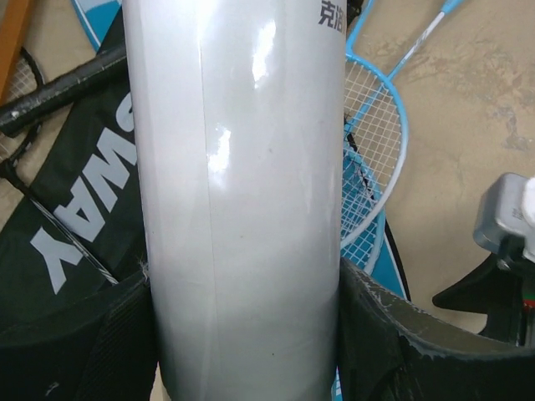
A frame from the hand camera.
Q: does the white tube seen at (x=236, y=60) fall within 20 cm of gripper tips
A: yes
Q: Align with the black racket shaft seen at (x=32, y=106): left or right? Tell me briefly.
A: The answer is left.
